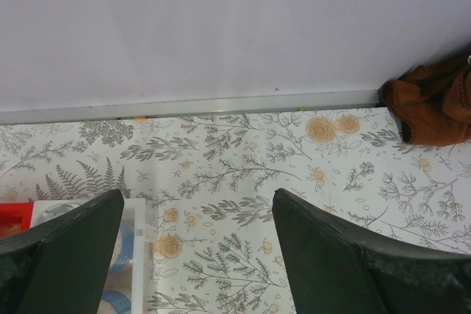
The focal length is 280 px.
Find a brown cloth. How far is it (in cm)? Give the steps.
Position in the image: (426, 97)
Edge pixels: (422, 65), (441, 146)
Span in the image = √((441 − 422)² + (146 − 65)²) = 83 px
Real span ≈ 10.6 cm
Distance = focal length × real span ÷ span in the image = 280 × 10.6 ÷ 83 = 35.8 cm
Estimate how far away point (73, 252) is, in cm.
9.3
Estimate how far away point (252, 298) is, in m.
0.330
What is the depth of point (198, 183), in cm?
37.9
